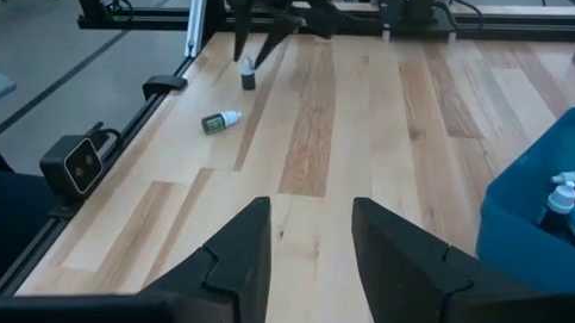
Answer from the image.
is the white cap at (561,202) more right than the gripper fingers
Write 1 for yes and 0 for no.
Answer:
1
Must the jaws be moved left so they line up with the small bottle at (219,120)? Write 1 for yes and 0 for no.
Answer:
1
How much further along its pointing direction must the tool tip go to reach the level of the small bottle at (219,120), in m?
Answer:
0.344 metres
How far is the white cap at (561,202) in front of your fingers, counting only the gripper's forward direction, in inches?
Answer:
7.0 inches
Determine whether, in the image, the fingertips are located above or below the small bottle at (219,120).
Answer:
below
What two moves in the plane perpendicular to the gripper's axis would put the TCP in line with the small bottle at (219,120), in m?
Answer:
left by 0.076 metres; down by 0.078 metres
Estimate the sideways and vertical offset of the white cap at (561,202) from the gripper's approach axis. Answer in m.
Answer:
right by 0.219 metres; down by 0.094 metres
